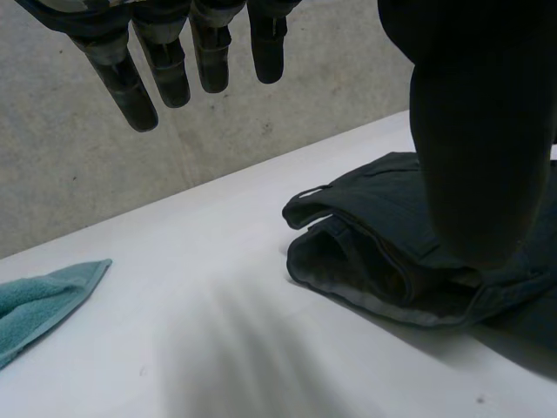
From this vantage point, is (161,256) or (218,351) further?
(161,256)

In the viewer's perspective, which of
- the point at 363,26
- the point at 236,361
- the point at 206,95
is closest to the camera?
the point at 236,361

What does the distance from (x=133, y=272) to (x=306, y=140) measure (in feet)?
1.854

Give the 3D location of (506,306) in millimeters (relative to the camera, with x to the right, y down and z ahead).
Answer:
(137, 57, 204)

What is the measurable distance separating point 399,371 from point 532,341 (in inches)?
3.05

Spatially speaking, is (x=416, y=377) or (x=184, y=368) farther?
(x=184, y=368)

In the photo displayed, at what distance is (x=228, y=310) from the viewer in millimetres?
307

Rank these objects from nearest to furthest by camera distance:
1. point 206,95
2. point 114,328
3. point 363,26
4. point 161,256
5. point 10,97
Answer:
1. point 114,328
2. point 161,256
3. point 10,97
4. point 206,95
5. point 363,26

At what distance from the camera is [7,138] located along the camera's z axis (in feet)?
1.992

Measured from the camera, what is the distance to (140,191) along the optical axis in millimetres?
726

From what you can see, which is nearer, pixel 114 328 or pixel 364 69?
pixel 114 328

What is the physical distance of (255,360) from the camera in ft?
0.808

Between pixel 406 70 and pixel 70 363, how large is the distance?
3.244ft

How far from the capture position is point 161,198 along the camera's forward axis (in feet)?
2.453

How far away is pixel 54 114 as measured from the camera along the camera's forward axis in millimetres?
629

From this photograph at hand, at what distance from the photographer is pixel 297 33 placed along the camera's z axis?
78.4 centimetres

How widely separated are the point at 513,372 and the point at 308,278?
157 mm

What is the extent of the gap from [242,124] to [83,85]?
0.322 m

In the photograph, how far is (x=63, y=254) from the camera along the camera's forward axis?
0.575 metres

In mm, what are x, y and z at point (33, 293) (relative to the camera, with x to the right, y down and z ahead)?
(-249, 83, 342)

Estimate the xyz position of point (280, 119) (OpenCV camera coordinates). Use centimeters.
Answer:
(0.3, -22.2, 82.1)

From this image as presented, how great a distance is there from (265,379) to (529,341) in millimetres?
163

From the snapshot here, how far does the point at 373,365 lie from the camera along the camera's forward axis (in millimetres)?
217
